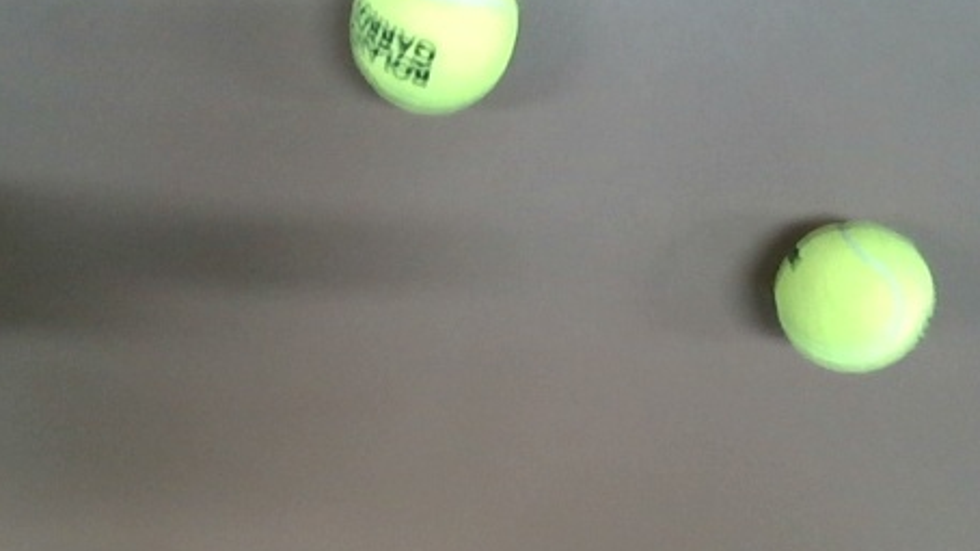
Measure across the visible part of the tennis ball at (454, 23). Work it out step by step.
Physical span ~ 6.5 cm
Opposite edges: (350, 23), (516, 23)
Apparent span = 516 - 350 = 166 px
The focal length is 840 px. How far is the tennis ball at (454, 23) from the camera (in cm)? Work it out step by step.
Depth = focal length * physical span / apparent span = 840 * 6.5 / 166 = 32.9 cm
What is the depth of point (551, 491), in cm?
46.9
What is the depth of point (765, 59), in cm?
38.2
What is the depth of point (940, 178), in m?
0.406
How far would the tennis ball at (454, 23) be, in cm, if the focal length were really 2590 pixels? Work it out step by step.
Depth = focal length * physical span / apparent span = 2590 * 6.5 / 166 = 101.4 cm
